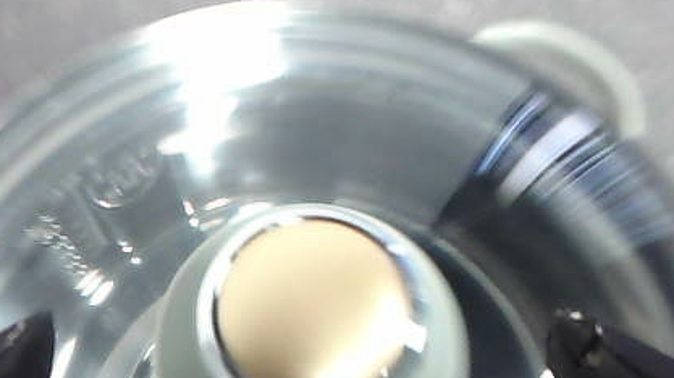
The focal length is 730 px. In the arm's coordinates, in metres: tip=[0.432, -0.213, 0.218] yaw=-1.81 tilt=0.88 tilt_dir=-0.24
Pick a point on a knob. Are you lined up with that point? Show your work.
Knob: at (317, 352)
Going straight down, the gripper lands at: (305, 356)
Error right in the image ≈ 0.002 m
Error up in the image ≈ 0.000 m
Image right, in the arm's axes = (cos(yaw), sin(yaw)) = (cos(-1.81), sin(-1.81)) = (-0.237, -0.972)
Image up, in the arm's axes = (-sin(yaw), cos(yaw)) = (0.972, -0.237)
Move = error right × image right + error up × image up = 0.002 × (-0.237, -0.972) + 0.000 × (0.972, -0.237) = (0.000, -0.002) m
New position = tip + move = (0.432, -0.213) + (0.000, -0.002) = (0.432, -0.215) m
Distance to move = √(0.000² + (-0.002)²) = 0.002 m
Lined up (within 0.02 m)? 0.002 < 0.02, so yes
